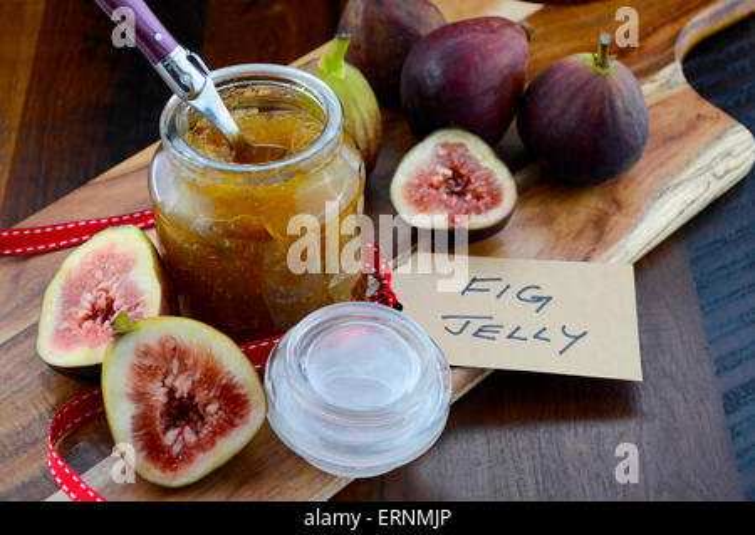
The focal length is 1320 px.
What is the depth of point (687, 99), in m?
0.586
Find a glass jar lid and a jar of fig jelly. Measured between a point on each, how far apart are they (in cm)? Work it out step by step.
Glass jar lid: pixel (358, 389), depth ≈ 44.2 cm
Jar of fig jelly: pixel (254, 202), depth ≈ 43.9 cm
Offset across the image ≈ 7.2 cm
Depth offset = 44.2 − 43.9 = 0.3 cm
Distance = √(offset across the image² + depth offset²) = √(7.2² + 0.3²) = 7.2 cm
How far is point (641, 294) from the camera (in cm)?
51.5
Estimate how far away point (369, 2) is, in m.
0.555
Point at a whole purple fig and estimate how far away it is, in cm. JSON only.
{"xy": [584, 118], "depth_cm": 52.4}
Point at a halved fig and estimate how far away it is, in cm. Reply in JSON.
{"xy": [180, 398], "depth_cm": 44.0}
